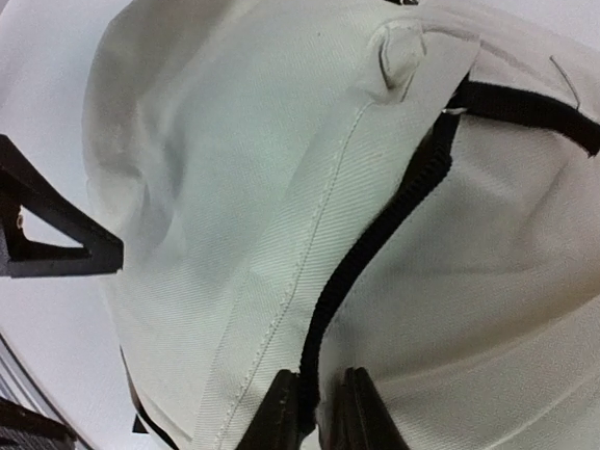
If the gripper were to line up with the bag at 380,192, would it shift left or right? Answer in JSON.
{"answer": "right"}

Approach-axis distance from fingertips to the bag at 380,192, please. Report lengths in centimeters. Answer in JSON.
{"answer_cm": 3}

